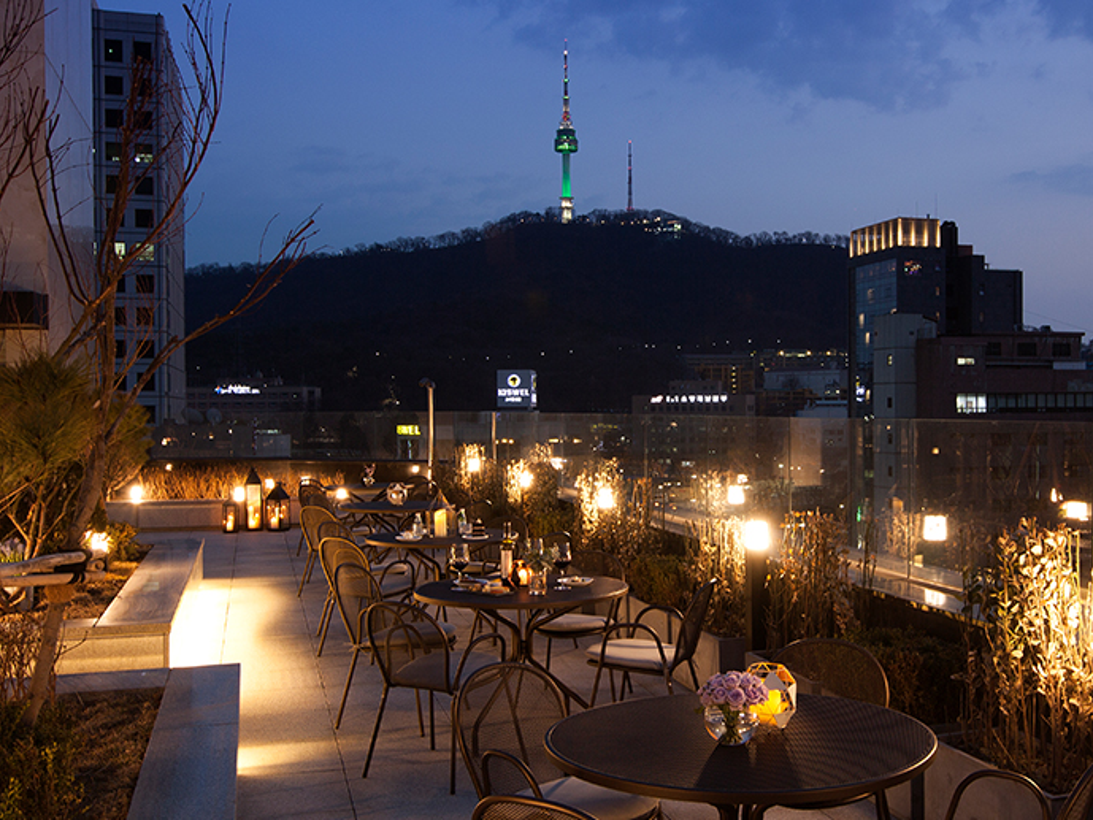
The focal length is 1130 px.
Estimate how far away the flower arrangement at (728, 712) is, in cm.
311.3
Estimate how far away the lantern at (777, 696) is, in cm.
321.1
